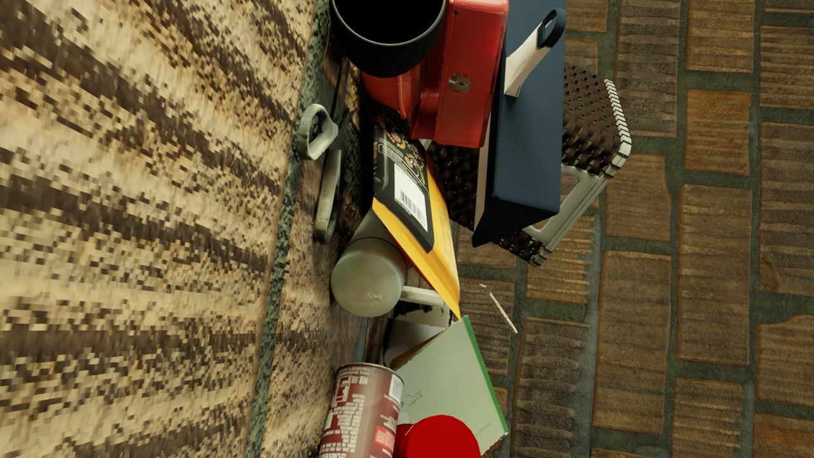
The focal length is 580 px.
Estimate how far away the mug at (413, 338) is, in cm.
93.0
